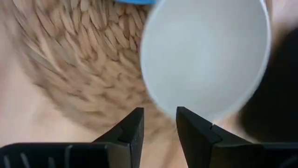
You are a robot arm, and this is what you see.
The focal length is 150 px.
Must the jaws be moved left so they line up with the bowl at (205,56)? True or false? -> false
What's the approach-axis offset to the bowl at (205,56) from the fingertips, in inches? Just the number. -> 4.3
